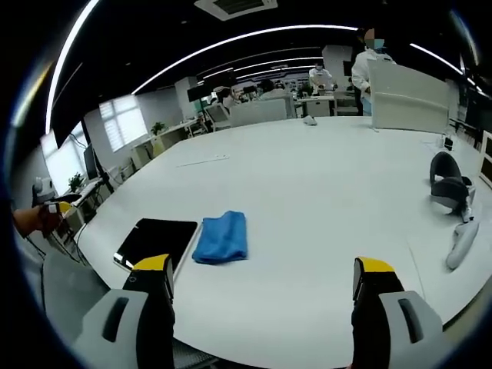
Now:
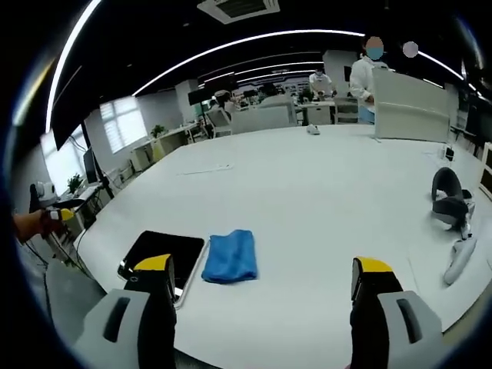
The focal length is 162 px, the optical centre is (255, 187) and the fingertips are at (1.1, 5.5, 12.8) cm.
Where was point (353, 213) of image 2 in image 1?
[349, 199]
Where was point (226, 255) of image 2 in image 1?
[218, 236]
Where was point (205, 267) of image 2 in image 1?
[196, 248]
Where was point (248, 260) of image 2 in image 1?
[239, 240]
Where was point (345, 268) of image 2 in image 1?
[342, 254]
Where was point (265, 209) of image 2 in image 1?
[259, 194]
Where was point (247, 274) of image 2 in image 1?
[237, 254]
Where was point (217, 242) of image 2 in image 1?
[209, 224]
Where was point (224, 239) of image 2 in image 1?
[216, 221]
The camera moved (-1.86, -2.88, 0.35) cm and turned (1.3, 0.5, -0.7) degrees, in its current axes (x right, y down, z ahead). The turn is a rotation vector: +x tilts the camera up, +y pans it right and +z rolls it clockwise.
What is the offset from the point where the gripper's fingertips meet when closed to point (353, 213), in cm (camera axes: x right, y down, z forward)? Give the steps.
Match in image 1: (349, 199)
Lens distortion: too large to triangulate
Depth by eye ≈ 30.4 cm
Right of the camera ≈ 21.4 cm
Down from the camera ≈ 5.7 cm
Offset = (right, down, depth) − fingertips = (21.4, 5.7, 30.4) − (1.1, 5.5, 12.8) = (20.3, 0.2, 17.6) cm
If I closed now, would that point be between the fingertips? no
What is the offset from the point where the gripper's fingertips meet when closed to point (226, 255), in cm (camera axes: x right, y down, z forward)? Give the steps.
Match in image 1: (218, 236)
Lens distortion: too large to triangulate
Depth by eye ≈ 26.5 cm
Right of the camera ≈ -5.0 cm
Down from the camera ≈ 12.1 cm
Offset = (right, down, depth) − fingertips = (-5.0, 12.1, 26.5) − (1.1, 5.5, 12.8) = (-6.1, 6.6, 13.7) cm
If I closed now, would that point be between the fingertips? no
